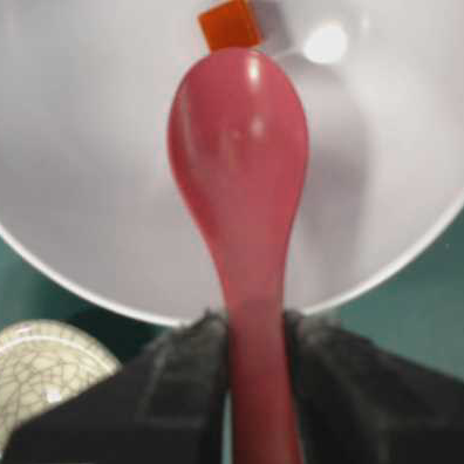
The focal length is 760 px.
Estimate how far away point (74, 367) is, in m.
0.291
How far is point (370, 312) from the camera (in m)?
0.264
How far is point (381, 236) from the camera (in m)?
0.192
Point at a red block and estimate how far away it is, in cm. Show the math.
Pixel: (230, 25)
Edge pixels: (203, 35), (256, 18)
Span in the image = sqrt((256 - 203)**2 + (35 - 18)**2) = 56 px
True span ~ 1.5 cm
Depth = focal length * true span / span in the image = 760 * 1.5 / 56 = 20.4 cm
